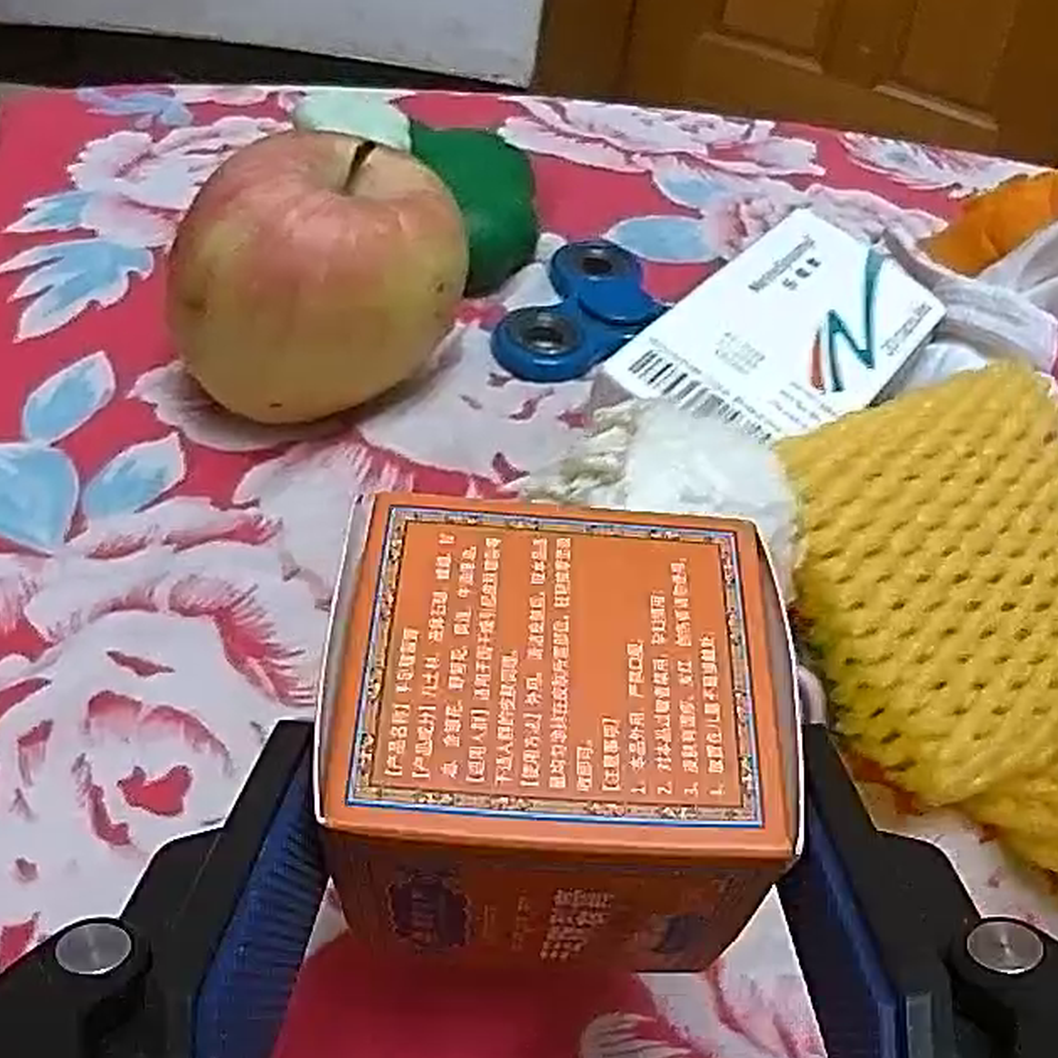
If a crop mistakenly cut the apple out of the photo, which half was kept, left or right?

right

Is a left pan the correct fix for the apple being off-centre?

yes

